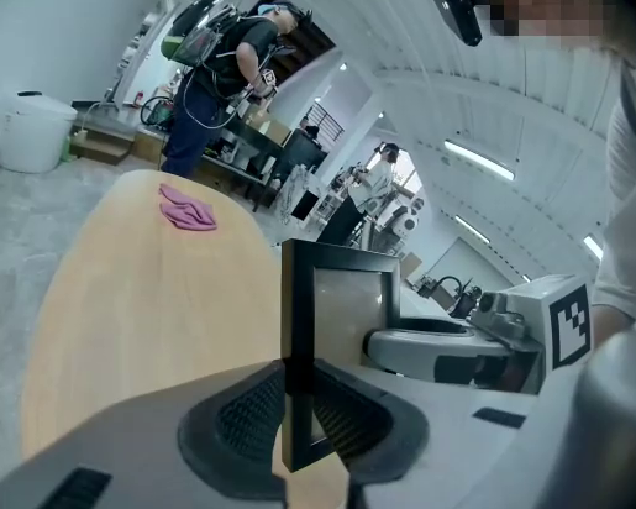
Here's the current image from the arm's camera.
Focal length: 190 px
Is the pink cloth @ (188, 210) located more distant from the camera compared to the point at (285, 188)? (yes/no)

no

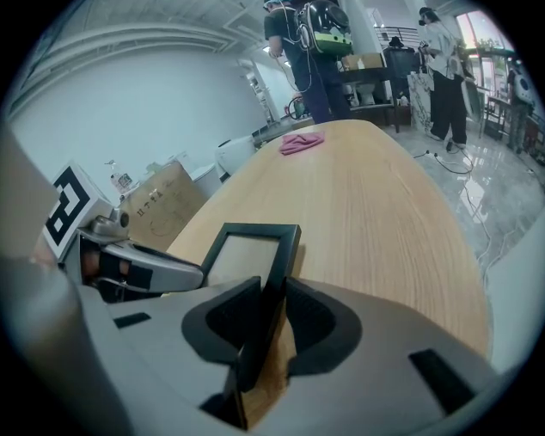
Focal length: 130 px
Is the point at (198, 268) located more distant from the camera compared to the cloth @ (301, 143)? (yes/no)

no

